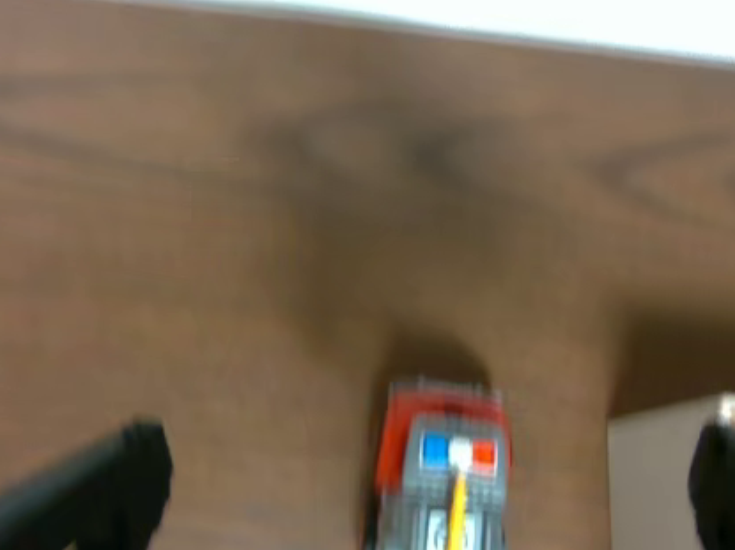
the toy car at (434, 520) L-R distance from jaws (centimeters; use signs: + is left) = -0.6
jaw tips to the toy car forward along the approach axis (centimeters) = 7.7
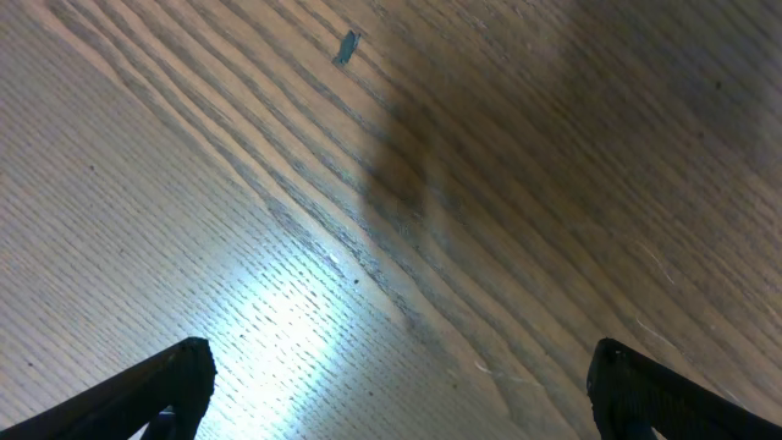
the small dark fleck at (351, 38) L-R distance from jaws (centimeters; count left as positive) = +1.7
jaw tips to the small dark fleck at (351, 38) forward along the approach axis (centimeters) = 10.9
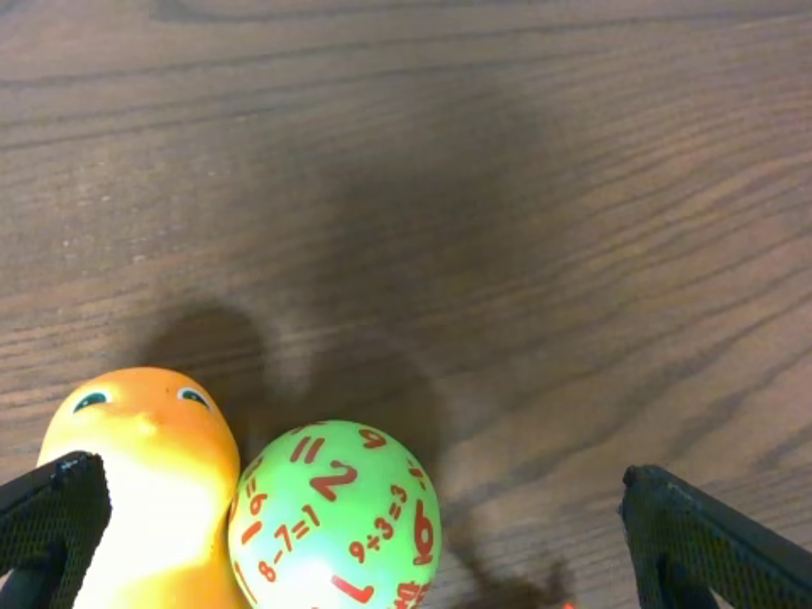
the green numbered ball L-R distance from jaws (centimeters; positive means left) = +0.7
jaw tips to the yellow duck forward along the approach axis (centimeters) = 5.6
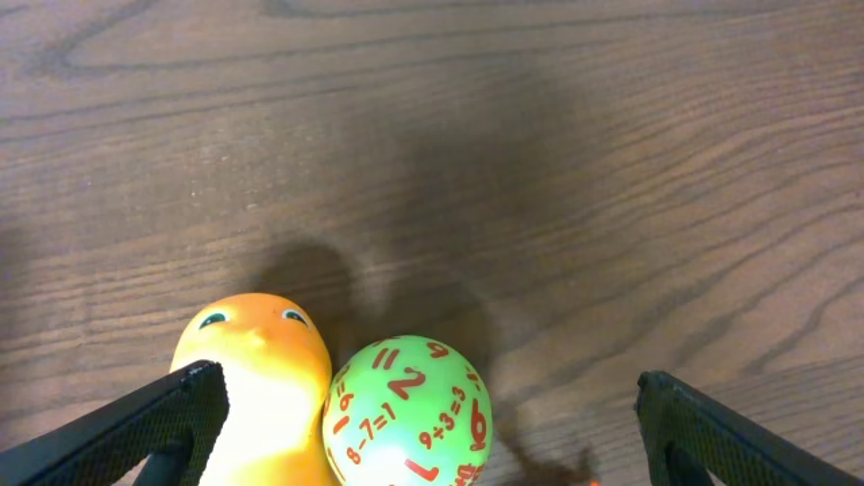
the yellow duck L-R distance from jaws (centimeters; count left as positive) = +6.3
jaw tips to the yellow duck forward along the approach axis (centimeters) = 5.6
